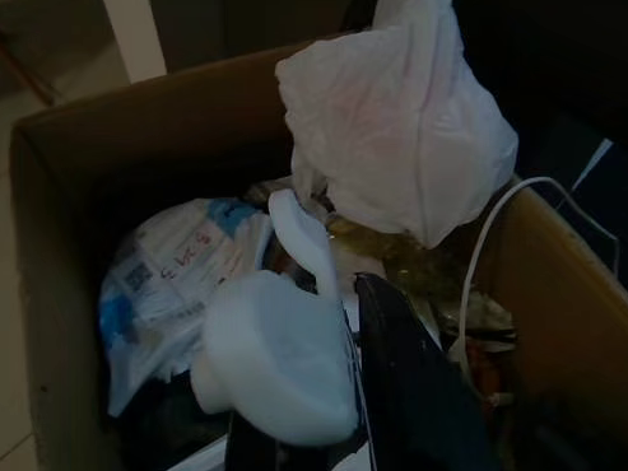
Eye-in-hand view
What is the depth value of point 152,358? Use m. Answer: about 0.406 meters
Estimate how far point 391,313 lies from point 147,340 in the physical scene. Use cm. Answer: about 37.0 centimeters
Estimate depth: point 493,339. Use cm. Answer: about 42.6 centimeters
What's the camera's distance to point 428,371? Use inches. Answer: about 2.9 inches
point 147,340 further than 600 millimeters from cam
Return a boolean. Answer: false
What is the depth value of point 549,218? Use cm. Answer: about 35.9 centimeters
